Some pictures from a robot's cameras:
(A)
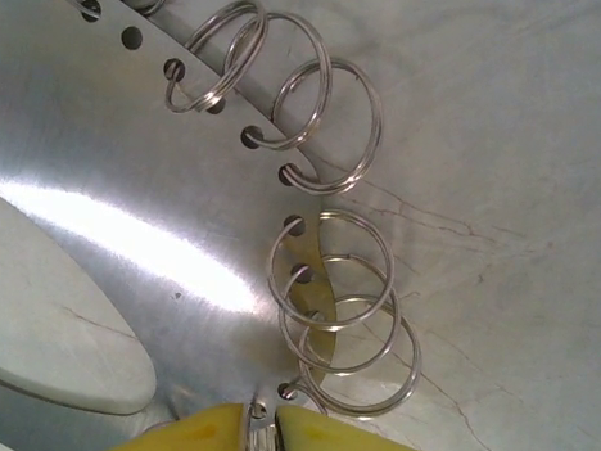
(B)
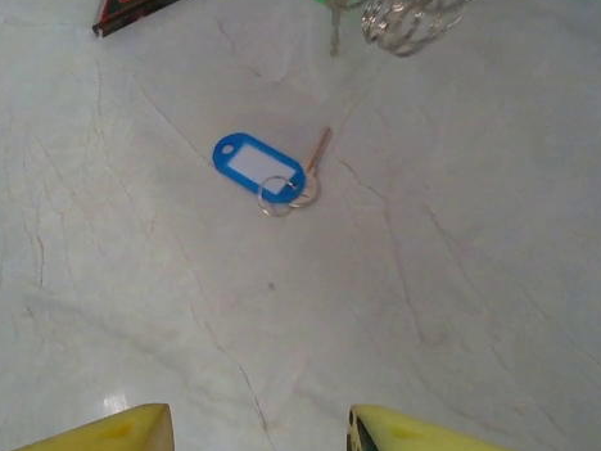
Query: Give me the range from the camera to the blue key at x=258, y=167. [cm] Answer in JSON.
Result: {"answer_cm": 22.9}
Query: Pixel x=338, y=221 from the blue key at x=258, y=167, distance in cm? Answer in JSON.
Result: {"answer_cm": 4.5}
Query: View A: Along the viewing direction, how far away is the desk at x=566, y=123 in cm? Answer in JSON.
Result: {"answer_cm": 8.8}
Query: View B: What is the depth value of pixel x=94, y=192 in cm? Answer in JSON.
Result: {"answer_cm": 23.9}
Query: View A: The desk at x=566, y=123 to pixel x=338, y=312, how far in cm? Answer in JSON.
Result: {"answer_cm": 5.2}
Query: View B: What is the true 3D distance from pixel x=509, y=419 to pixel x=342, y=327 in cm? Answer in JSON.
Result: {"answer_cm": 6.5}
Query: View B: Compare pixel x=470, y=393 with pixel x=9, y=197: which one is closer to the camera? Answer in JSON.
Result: {"answer": "pixel x=470, y=393"}
